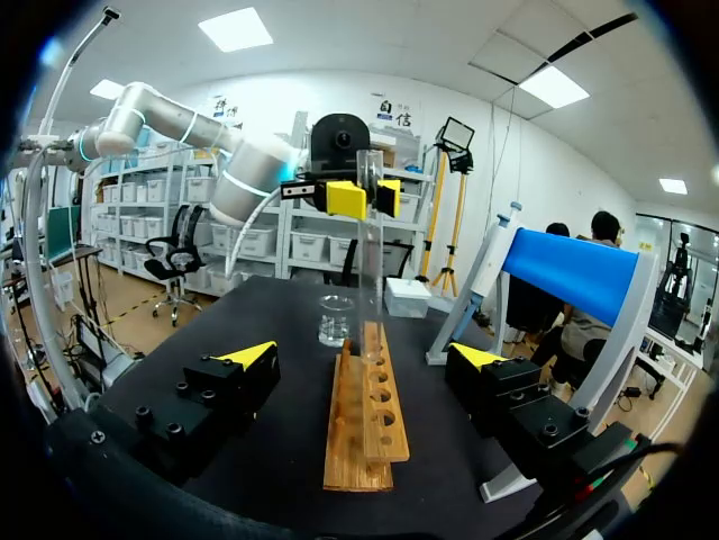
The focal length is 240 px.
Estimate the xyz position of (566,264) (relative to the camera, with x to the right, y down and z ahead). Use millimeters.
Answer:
(214, 1, 183)

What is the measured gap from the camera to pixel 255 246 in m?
1.843

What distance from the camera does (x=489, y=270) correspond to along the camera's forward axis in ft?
0.982

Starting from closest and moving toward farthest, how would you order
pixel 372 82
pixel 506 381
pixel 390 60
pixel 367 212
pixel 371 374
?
pixel 506 381, pixel 367 212, pixel 371 374, pixel 390 60, pixel 372 82

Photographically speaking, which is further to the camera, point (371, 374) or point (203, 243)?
point (203, 243)

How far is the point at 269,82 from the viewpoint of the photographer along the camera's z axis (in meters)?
2.004

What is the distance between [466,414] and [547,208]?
3238 mm

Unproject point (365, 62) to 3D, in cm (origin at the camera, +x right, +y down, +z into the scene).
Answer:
(1.4, -209.5, 180.9)

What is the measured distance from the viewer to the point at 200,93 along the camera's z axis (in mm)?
1960

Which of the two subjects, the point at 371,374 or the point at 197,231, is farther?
the point at 197,231

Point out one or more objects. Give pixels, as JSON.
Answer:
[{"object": "tube", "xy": [370, 259]}]

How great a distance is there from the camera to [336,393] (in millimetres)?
287

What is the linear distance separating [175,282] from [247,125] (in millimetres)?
1860

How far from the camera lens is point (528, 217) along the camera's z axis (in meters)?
2.396

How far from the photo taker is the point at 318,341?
43.7cm

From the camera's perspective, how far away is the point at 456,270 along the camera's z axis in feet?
8.182

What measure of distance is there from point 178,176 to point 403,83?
2.770 meters

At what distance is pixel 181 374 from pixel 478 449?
0.426 m
